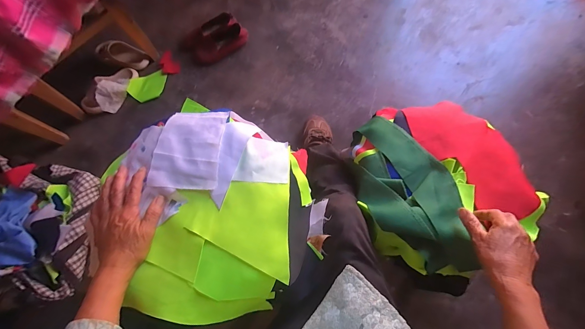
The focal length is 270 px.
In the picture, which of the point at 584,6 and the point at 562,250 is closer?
the point at 562,250

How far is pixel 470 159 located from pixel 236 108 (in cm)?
73.3

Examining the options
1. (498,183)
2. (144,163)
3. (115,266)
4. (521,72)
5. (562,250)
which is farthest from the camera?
(521,72)

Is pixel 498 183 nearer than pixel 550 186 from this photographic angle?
Yes

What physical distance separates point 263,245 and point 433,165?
1.153 ft

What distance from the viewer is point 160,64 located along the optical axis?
1035 millimetres

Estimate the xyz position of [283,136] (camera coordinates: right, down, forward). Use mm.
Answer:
(-32, -98, 948)

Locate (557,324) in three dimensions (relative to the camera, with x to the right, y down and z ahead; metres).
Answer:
(0.759, 0.459, 0.793)

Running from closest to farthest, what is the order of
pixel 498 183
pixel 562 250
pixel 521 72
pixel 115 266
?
1. pixel 115 266
2. pixel 498 183
3. pixel 562 250
4. pixel 521 72

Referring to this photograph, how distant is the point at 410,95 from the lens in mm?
983

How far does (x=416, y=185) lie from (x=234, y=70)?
76.5cm

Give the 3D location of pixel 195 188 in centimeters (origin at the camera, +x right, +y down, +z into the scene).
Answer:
(-15.4, 3.8, 42.7)

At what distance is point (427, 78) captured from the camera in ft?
3.263

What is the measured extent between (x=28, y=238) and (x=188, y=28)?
0.892 m

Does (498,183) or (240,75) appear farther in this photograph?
(240,75)

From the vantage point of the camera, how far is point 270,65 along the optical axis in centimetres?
102.0

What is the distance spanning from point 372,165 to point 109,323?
0.488 metres

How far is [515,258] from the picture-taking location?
379mm

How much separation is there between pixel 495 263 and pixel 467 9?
107.3cm

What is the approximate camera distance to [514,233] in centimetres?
39.6

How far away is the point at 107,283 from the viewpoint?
13.77 inches

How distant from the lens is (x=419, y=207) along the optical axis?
1.572ft

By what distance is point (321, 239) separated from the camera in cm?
46.2
